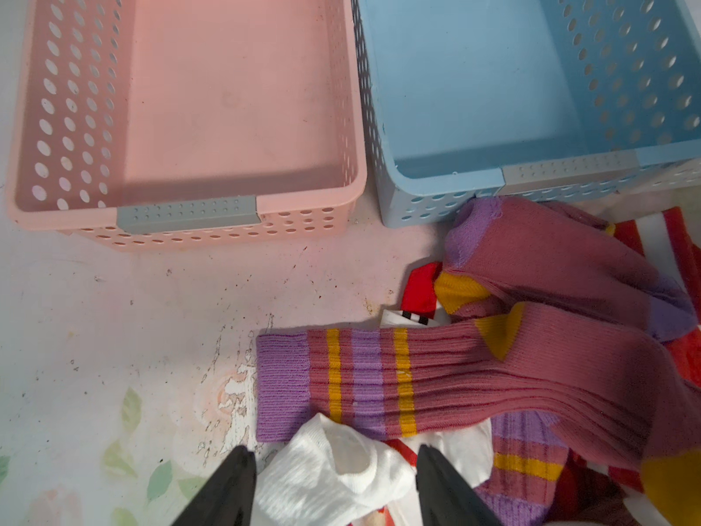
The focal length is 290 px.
Prompt: camera to pixel (519, 179) distance pls
(in mm)
Response: 178 mm

Prompt: Give me the range from the camera to pixel (143, 84). (in mm)
Response: 279 mm

Prompt: Tell me whether pixel (47, 93) is closer to the camera than pixel (304, 44).
Response: Yep

Prompt: Is distance camera to pixel (496, 324) smaller than 400 mm?
Response: Yep

Prompt: In the actual world, pixel (304, 44) is how far from pixel (519, 179) (mm)?
Response: 241 mm

Prompt: Distance, pixel (118, 458) to pixel (335, 321) (mm)?
Response: 188 mm

Prompt: Where along the depth axis is pixel (335, 321), counting from the camera (mm)?
Response: 237 mm

